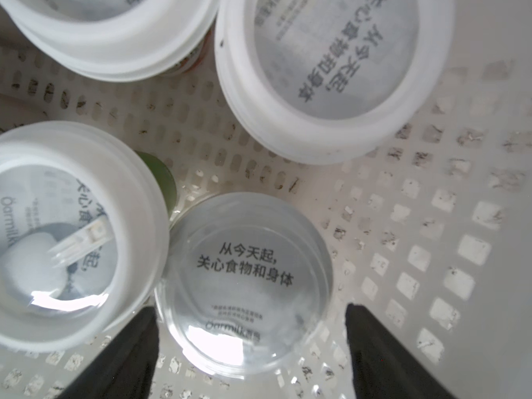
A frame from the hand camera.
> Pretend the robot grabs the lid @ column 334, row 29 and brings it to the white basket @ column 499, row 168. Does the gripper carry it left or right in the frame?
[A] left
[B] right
[B] right
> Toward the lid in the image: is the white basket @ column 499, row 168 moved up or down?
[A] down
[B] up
[B] up
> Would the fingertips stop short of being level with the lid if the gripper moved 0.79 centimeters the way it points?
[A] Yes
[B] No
[A] Yes
